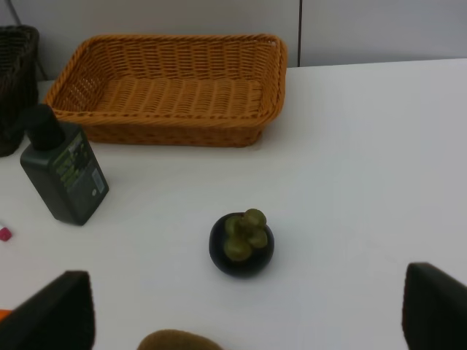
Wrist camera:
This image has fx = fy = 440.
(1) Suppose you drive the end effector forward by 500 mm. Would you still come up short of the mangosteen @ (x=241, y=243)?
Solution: no
